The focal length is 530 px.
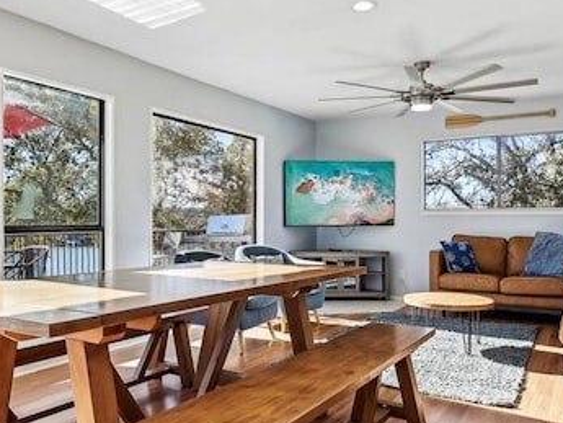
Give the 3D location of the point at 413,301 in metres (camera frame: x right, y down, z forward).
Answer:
(1.07, 0.73, 4.30)

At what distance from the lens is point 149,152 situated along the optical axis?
4.65 metres

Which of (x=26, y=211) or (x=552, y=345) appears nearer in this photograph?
(x=26, y=211)

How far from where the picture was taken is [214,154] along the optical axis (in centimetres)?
577

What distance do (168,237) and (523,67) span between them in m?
3.64

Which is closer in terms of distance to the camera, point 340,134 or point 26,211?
point 26,211

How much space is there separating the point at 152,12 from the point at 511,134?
4.57 meters

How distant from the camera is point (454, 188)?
664 centimetres

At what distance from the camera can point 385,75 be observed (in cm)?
512

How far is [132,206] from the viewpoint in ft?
14.7

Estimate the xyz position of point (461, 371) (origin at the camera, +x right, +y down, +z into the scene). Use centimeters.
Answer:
(122, 109, 359)

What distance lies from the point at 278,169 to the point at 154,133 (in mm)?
2127

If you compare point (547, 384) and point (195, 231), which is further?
point (195, 231)

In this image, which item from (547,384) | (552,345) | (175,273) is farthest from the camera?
(552,345)

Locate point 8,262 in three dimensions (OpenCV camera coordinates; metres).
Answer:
(-1.89, 0.35, 3.60)

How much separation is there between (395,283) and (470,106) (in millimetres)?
2396

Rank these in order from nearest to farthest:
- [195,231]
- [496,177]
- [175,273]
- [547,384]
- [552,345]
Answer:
1. [175,273]
2. [547,384]
3. [552,345]
4. [195,231]
5. [496,177]

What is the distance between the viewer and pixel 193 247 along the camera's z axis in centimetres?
540

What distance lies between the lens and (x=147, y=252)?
4617mm

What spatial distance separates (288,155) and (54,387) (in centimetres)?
436

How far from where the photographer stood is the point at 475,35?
402 cm

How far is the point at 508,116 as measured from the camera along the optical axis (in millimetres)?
6133

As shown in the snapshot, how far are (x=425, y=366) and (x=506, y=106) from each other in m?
3.86
